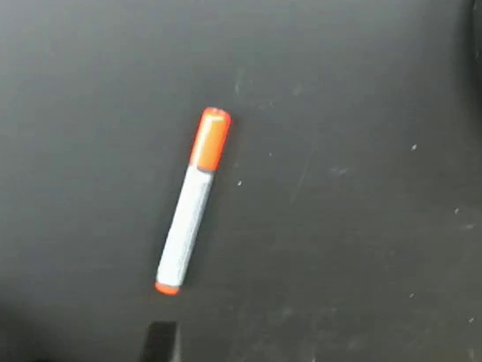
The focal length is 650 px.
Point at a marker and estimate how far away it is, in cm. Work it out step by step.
Location: (191, 200)
Edge pixels: (165, 294), (219, 108)
Apparent size = √((219 − 165)² + (294 − 108)²) = 194 px
Real size ≈ 13.2 cm
Distance from the camera = focal length × real size / apparent size = 650 × 13.2 / 194 = 44.2 cm
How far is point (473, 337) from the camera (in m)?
0.513
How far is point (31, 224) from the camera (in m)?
0.434
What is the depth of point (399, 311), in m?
0.494
